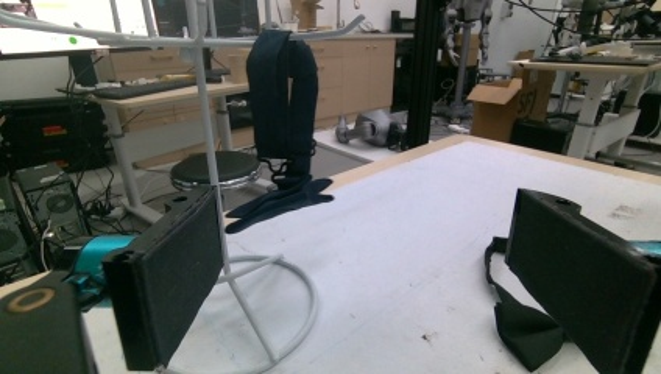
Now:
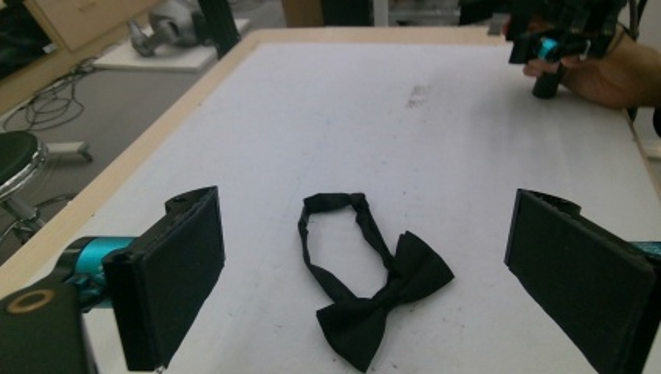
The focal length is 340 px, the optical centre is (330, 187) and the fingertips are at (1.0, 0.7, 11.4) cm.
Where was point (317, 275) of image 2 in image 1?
[497, 288]
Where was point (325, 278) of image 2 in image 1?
[503, 293]
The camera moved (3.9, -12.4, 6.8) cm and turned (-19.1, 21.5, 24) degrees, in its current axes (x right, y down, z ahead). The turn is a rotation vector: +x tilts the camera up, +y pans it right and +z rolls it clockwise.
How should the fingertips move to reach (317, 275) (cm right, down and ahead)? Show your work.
In image 1: (497, 288)
Lens distortion: small
With the camera's turn undone = (497, 288) rotated by (19.1, -21.5, -24) degrees = (359, 127)
Disparity in y = 127 - 275 = -148 px
Pixels from centre = 127 - 187 = -60 px
Depth = (focal length * move down - pixels from centre * move ahead) / disparity = (340 * (-12.4) - (-60) * 6.8) / (-148) = (-4216 - (-408)) / (-148) = -3808 / (-148) = 25.7 cm
Right of the camera = (x - centre x) * depth / focal length = (317 - 330) * 25.7 / 340 = -1.0 cm
Down from the camera = (y - centre y) * depth / focal length = (275 - 187) * 25.7 / 340 = 6.7 cm
Offset = (right, down, depth) - fingertips = (-1.0, 6.7, 25.7) - (1.0, 0.7, 11.4) = (-2.0, 6.0, 14.3) cm
Between the fingers? no
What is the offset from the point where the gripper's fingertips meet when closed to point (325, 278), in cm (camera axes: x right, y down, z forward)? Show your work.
In image 1: (503, 293)
Lens distortion: small
With the camera's turn undone = (503, 293) rotated by (19.1, -21.5, -24) degrees = (365, 129)
Disparity in y = 129 - 278 = -149 px
Pixels from centre = 129 - 187 = -58 px
Depth = (focal length * move down - pixels from centre * move ahead) / disparity = (340 * (-12.4) - (-58) * 6.8) / (-149) = (-4216 - (-394.4)) / (-149) = -3821.6 / (-149) = 25.6 cm
Right of the camera = (x - centre x) * depth / focal length = (325 - 330) * 25.6 / 340 = -0.4 cm
Down from the camera = (y - centre y) * depth / focal length = (278 - 187) * 25.6 / 340 = 6.9 cm
Offset = (right, down, depth) - fingertips = (-0.4, 6.9, 25.6) - (1.0, 0.7, 11.4) = (-1.4, 6.2, 14.2) cm
Between the fingers? no
